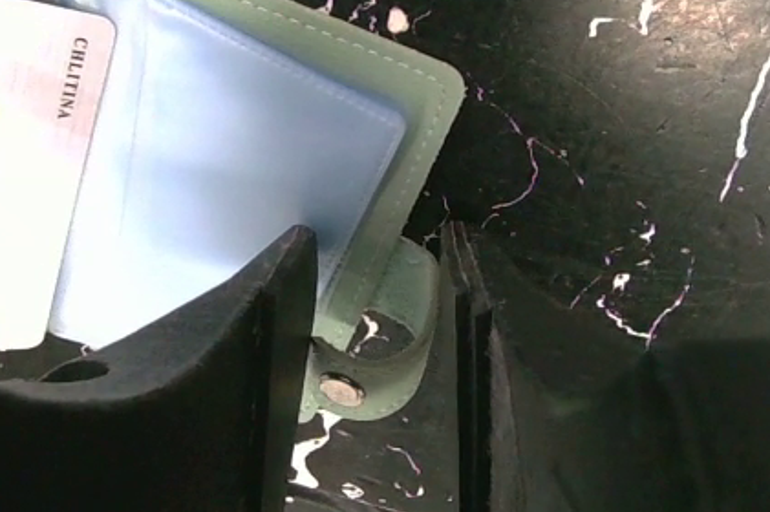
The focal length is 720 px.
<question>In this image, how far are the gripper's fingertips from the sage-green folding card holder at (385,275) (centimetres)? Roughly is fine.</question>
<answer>1 centimetre</answer>
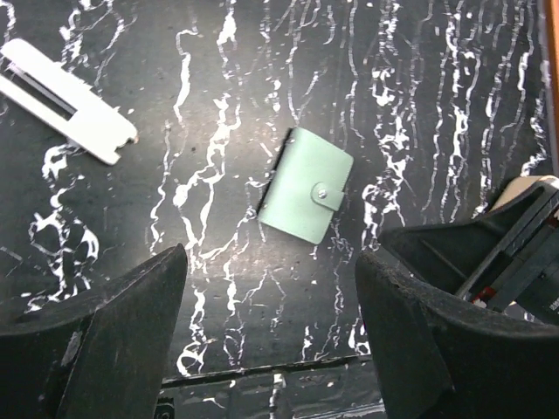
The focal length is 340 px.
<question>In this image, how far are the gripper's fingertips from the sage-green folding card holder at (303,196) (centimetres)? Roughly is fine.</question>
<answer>21 centimetres</answer>
